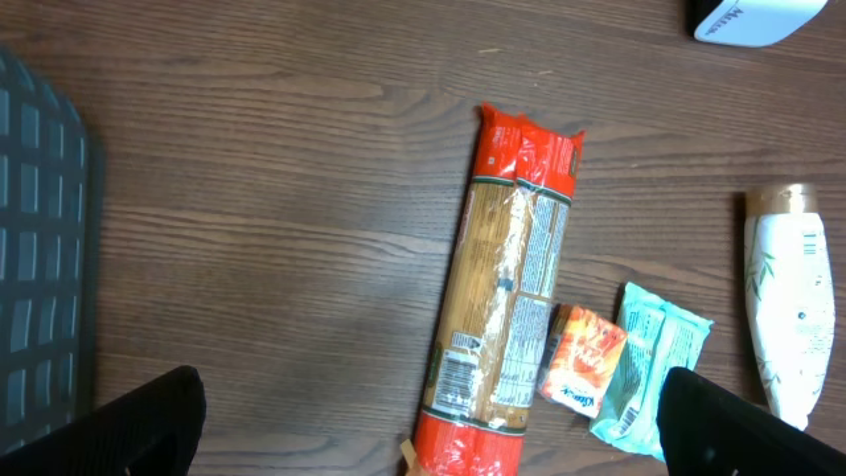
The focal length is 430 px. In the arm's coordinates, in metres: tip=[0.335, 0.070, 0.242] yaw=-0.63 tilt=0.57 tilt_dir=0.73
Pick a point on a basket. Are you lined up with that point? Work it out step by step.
Basket: pixel (40, 266)
Where the gripper would land: (381, 312)
Gap right in the image ≈ -0.201 m
Gap up in the image ≈ 0.031 m
Image right, in the arm's axes = (cos(yaw), sin(yaw)) = (cos(-0.63), sin(-0.63)) = (0.808, -0.589)
Image up, in the arm's axes = (-sin(yaw), cos(yaw)) = (0.589, 0.808)
Move = gap right × image right + gap up × image up = -0.201 × (0.808, -0.589) + 0.031 × (0.589, 0.808) = (-0.144, 0.143) m
Goal = tip + move = (0.335, 0.070) + (-0.144, 0.143) = (0.191, 0.213) m
Distance to move = √((-0.144)² + 0.143²) = 0.203 m
Lined up (within 0.02 m)? 0.203 ≥ 0.02, so no
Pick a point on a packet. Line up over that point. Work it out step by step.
Packet: pixel (509, 291)
Where the gripper would land: (381, 312)
Gap right in the image ≈ 0.094 m
Gap up in the image ≈ 0.019 m
Image right, in the arm's axes = (cos(yaw), sin(yaw)) = (cos(-0.63), sin(-0.63)) = (0.808, -0.589)
Image up, in the arm's axes = (-sin(yaw), cos(yaw)) = (0.589, 0.808)
Move = gap right × image right + gap up × image up = 0.094 × (0.808, -0.589) + 0.019 × (0.589, 0.808) = (0.087, -0.040) m
Goal = tip + move = (0.335, 0.070) + (0.087, -0.040) = (0.422, 0.030) m
Distance to move = √(0.087² + (-0.040)²) = 0.096 m
Lined up to begin with (within 0.02 m)? 0.096 ≥ 0.02, so no
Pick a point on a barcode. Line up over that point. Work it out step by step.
Barcode: pixel (461, 364)
Where the gripper would land: (381, 312)
Gap right in the image ≈ 0.060 m
Gap up in the image ≈ -0.034 m
Image right, in the arm's axes = (cos(yaw), sin(yaw)) = (cos(-0.63), sin(-0.63)) = (0.808, -0.589)
Image up, in the arm's axes = (-sin(yaw), cos(yaw)) = (0.589, 0.808)
Move = gap right × image right + gap up × image up = 0.060 × (0.808, -0.589) + (-0.034) × (0.589, 0.808) = (0.028, -0.063) m
Goal = tip + move = (0.335, 0.070) + (0.028, -0.063) = (0.363, 0.007) m
Distance to move = √(0.028² + (-0.063)²) = 0.069 m
Lined up to begin with (within 0.02 m)? 0.069 ≥ 0.02, so no
